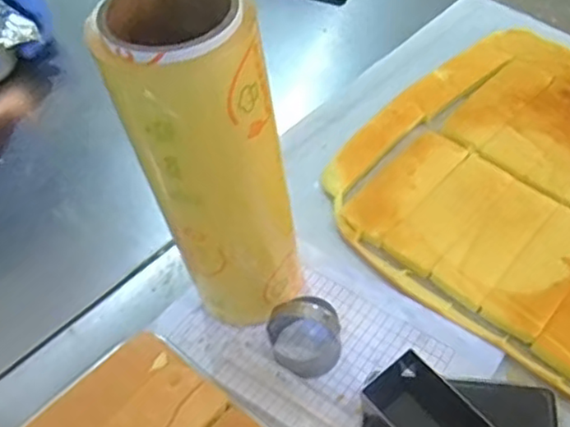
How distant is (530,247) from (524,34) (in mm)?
314

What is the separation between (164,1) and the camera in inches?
16.95

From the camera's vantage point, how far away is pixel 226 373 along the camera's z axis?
1.909 feet

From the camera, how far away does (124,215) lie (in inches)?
27.75

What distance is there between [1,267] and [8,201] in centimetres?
8.5

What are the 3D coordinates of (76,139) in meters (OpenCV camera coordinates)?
(-0.230, -0.084, 0.777)

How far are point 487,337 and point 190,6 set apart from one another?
0.372 metres

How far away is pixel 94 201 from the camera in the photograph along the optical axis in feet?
2.375

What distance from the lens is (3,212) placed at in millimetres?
740

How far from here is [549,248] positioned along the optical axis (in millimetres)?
603

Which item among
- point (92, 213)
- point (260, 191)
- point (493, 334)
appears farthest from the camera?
point (92, 213)

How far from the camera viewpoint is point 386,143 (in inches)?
28.16

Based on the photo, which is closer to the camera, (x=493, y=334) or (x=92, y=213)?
(x=493, y=334)

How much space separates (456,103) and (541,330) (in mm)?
305

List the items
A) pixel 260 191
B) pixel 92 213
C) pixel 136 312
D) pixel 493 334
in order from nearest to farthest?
pixel 260 191 → pixel 493 334 → pixel 136 312 → pixel 92 213

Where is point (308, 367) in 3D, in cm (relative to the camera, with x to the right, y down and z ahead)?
(2.3, 13.7, 57.3)

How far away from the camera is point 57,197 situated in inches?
29.10

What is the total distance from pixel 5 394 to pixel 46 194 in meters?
0.226

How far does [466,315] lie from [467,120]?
24.7 cm

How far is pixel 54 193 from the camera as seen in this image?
0.743m

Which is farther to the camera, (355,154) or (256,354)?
(355,154)

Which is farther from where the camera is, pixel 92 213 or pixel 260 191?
pixel 92 213

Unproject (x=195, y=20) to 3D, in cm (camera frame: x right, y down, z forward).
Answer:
(-5.5, -12.4, 43.4)
